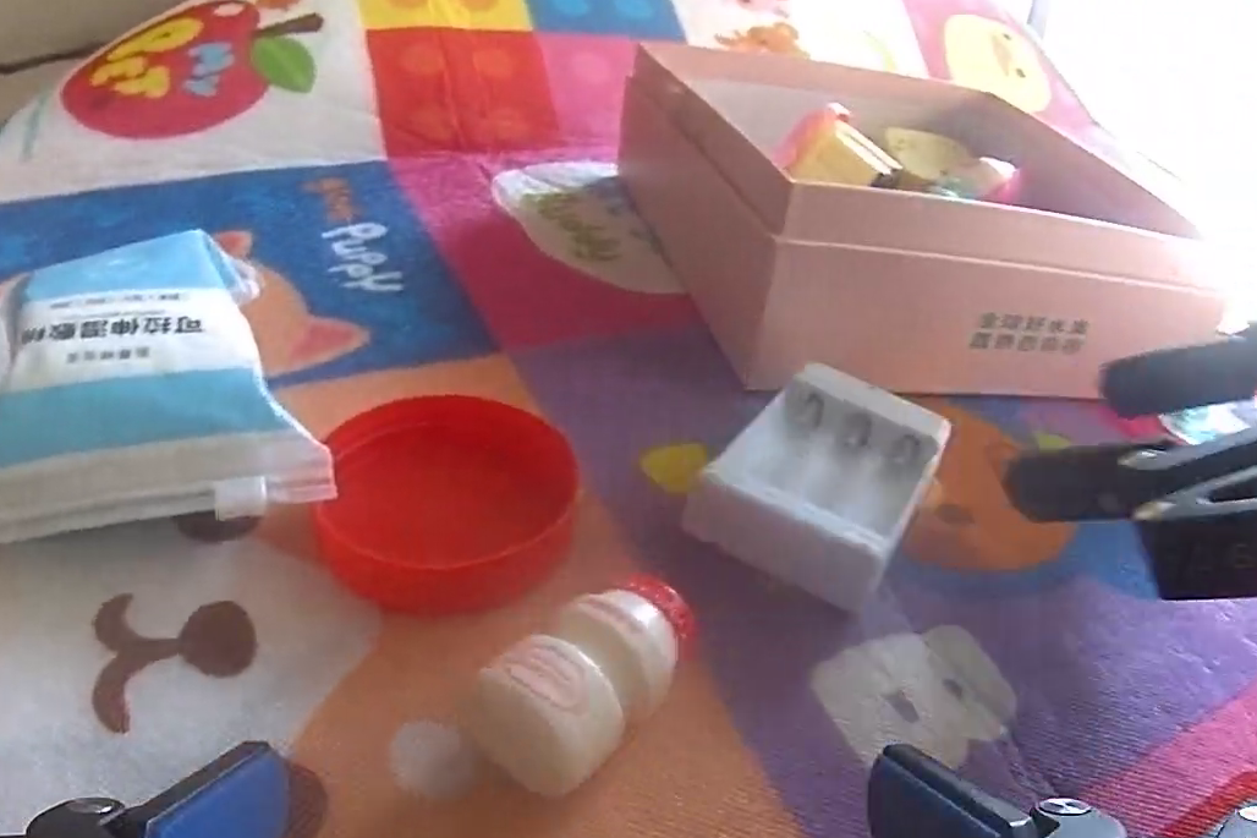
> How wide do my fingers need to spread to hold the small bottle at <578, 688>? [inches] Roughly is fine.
around 1in
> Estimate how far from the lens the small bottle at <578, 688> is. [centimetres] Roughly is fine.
around 15cm
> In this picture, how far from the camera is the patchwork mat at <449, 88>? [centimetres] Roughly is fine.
around 43cm
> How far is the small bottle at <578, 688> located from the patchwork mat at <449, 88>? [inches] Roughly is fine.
around 15in
